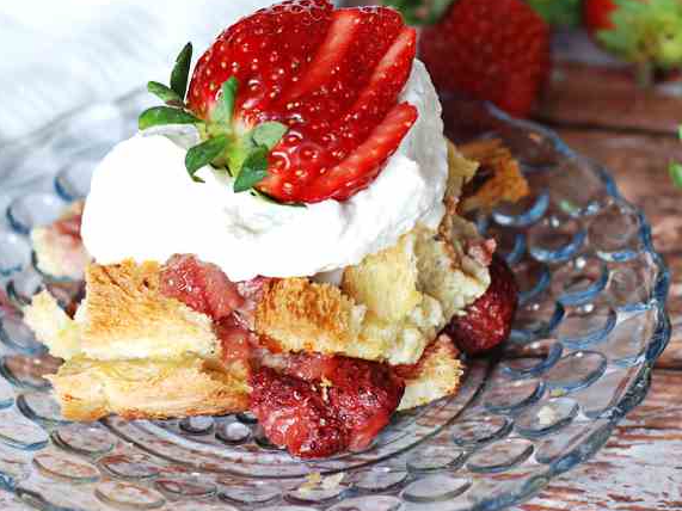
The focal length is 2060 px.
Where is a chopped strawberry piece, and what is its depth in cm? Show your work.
Position in the image: (325, 402)
Opposite edges: (251, 407), (400, 396)
Span in the image = √((400 - 251)² + (407 - 396)²) = 149 px
Actual span ≈ 3.2 cm
Depth = focal length · actual span / span in the image = 2060 · 3.2 / 149 = 44.2 cm
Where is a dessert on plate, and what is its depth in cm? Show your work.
Position in the image: (283, 239)
Opposite edges: (54, 386), (491, 139)
Span in the image = √((491 - 54)² + (386 - 139)²) = 502 px
Actual span ≈ 10.8 cm
Depth = focal length · actual span / span in the image = 2060 · 10.8 / 502 = 44.3 cm
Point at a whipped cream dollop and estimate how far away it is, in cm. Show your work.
Position in the image: (253, 225)
Opposite edges: (81, 225), (443, 189)
Span in the image = √((443 - 81)² + (225 - 189)²) = 364 px
Actual span ≈ 7.8 cm
Depth = focal length · actual span / span in the image = 2060 · 7.8 / 364 = 44.1 cm
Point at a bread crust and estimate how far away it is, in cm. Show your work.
Position in the image: (148, 388)
Opposite edges: (55, 388), (246, 391)
Span in the image = √((246 - 55)² + (391 - 388)²) = 191 px
Actual span ≈ 4.1 cm
Depth = focal length · actual span / span in the image = 2060 · 4.1 / 191 = 44.2 cm
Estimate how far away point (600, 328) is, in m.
0.467
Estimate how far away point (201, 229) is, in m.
0.437
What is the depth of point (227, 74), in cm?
43.8
